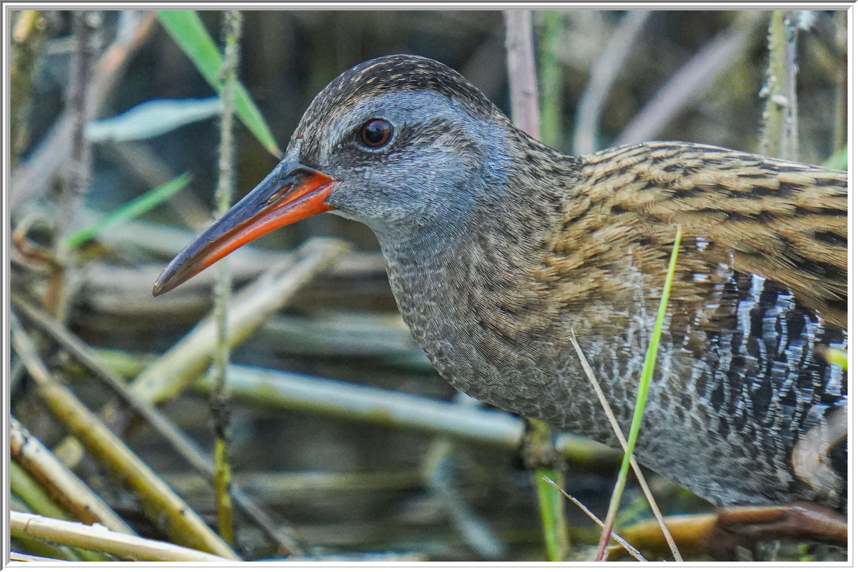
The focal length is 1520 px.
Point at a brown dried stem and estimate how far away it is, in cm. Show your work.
Pixel: (222, 280)
Edges: (222, 533), (231, 10)
Span in the image = √((231 − 222)² + (533 − 10)²) = 523 px
Physical span ≈ 10.8 cm
Depth = focal length × physical span ÷ span in the image = 1520 × 10.8 ÷ 523 = 31.4 cm
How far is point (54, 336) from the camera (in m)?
0.341
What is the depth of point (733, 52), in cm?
41.3
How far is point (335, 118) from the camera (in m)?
0.266
